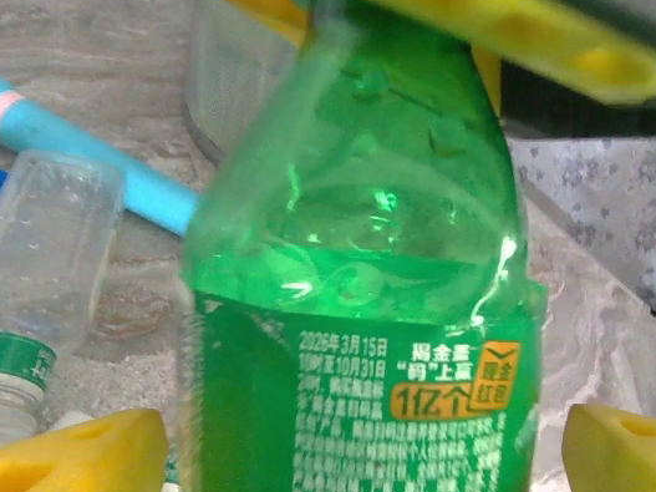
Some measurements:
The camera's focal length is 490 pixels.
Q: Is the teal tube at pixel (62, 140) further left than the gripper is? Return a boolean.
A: True
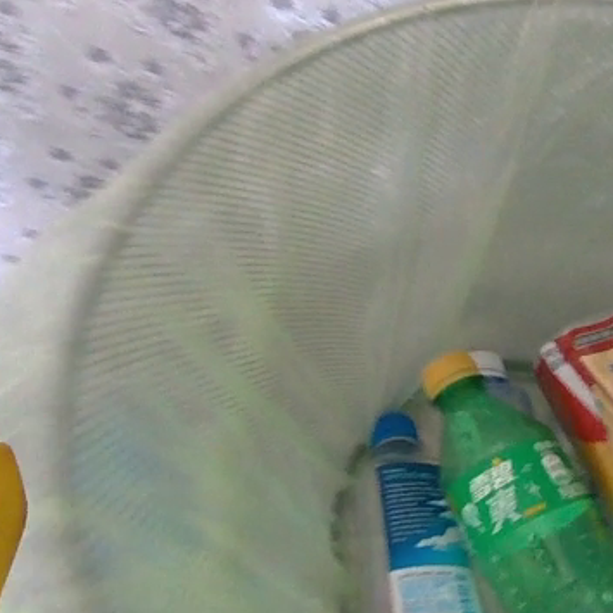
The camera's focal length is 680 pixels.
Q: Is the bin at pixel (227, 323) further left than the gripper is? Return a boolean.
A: True
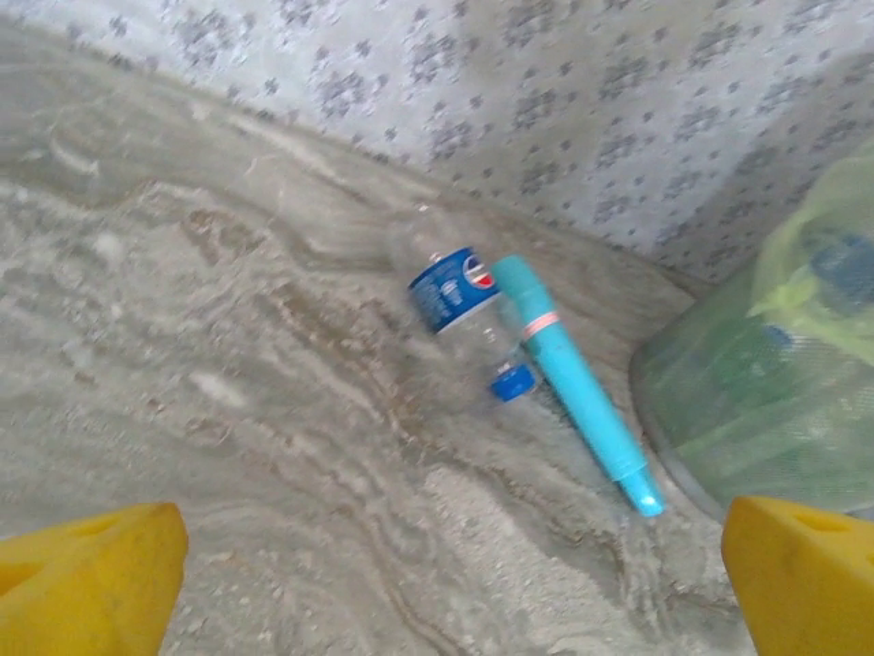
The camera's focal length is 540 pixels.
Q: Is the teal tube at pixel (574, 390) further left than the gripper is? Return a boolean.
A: False
